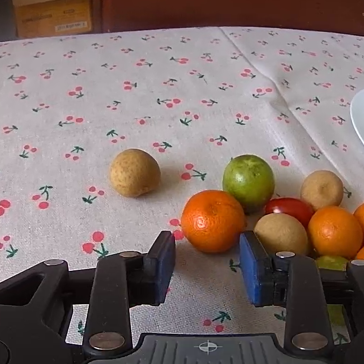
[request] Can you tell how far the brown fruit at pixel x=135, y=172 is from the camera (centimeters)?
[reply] roughly 17.8 cm
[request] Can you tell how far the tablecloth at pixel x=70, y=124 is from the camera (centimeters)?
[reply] roughly 23.2 cm
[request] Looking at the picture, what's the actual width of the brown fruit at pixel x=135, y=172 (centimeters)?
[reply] roughly 2.8 cm
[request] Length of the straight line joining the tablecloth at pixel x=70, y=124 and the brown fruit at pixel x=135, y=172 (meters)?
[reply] roughly 0.087 m
